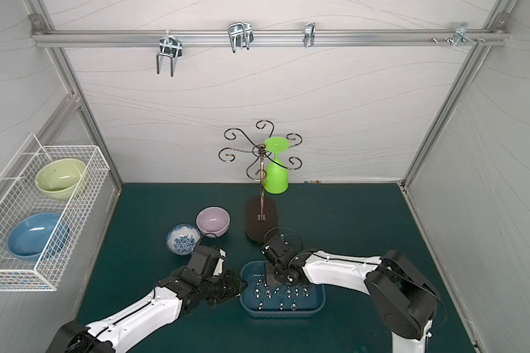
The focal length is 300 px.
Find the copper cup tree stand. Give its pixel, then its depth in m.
(262, 211), 1.078 m
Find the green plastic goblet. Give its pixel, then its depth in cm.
(276, 174), 94.7 cm
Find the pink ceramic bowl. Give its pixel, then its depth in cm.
(212, 221), 107.0 cm
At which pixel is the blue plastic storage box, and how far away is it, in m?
(260, 297), 0.912 m
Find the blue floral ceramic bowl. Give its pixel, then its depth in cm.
(184, 239), 105.3 cm
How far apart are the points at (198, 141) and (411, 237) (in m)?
0.843
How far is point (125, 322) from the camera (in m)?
0.494
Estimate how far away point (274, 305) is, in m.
0.907
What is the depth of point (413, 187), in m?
1.246
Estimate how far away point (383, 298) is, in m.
0.501
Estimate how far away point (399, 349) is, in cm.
58.9
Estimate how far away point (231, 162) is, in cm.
83.9
